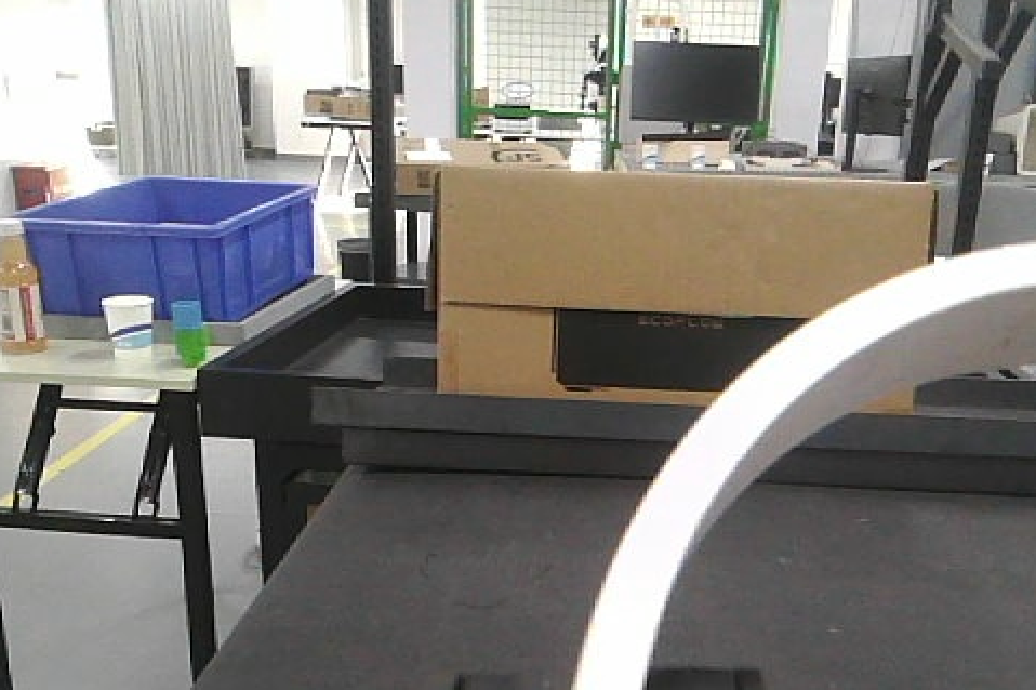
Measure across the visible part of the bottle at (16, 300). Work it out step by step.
Physical size ≈ 20.1 cm
Opposite edges: (4, 218), (24, 351)
Size in pixels = √((24 − 4)² + (351 − 218)²) = 134 px
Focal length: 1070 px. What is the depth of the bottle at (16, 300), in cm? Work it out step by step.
Depth = focal length × physical size / size in pixels = 1070 × 20.1 / 134 = 160.5 cm
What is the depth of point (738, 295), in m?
1.043
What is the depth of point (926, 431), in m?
1.040
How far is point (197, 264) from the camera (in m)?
1.723
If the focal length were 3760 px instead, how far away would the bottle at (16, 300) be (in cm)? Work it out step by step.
Depth = focal length × physical size / size in pixels = 3760 × 20.1 / 134 = 564.0 cm
